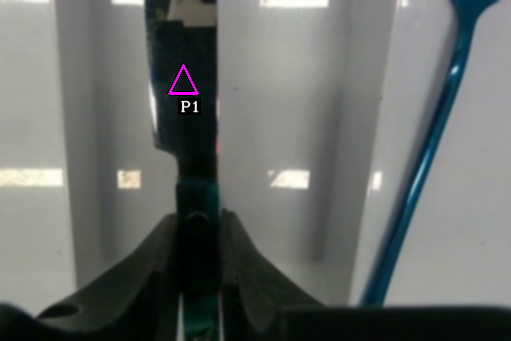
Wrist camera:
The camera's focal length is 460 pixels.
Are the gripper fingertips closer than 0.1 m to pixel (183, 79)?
Yes

